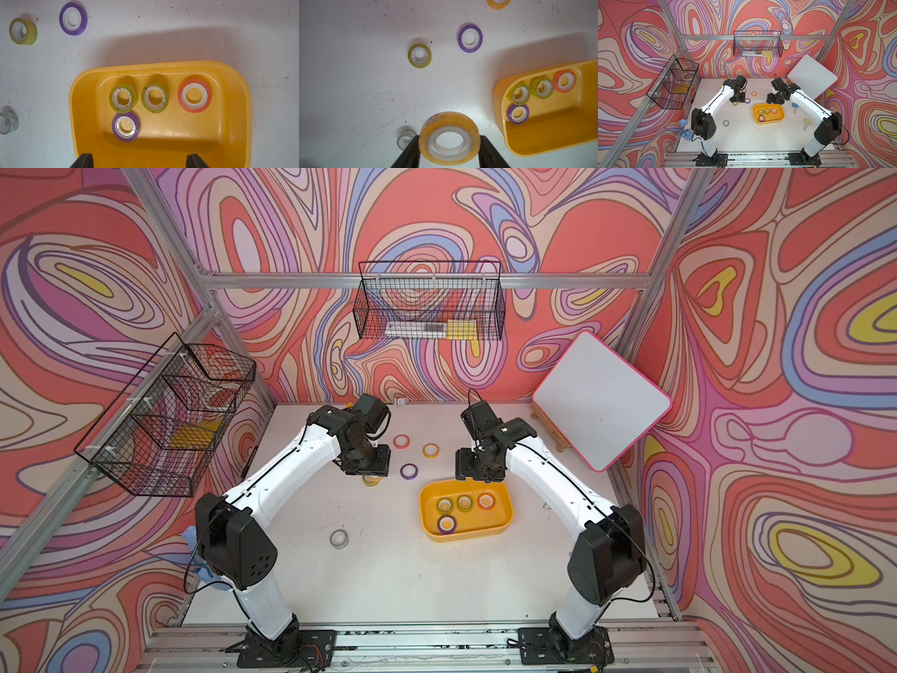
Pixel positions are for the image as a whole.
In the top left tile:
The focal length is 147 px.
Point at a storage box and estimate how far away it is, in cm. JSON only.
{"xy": [239, 111], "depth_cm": 19.6}
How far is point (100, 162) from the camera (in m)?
0.24
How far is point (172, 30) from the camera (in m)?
0.24
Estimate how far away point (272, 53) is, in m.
0.22
